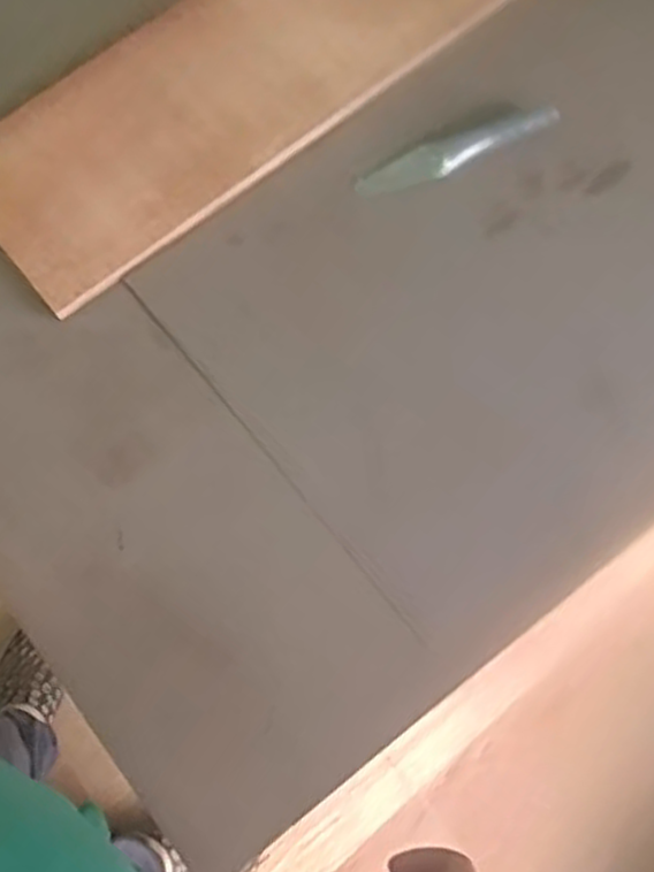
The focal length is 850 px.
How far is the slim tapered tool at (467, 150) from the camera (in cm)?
81.3
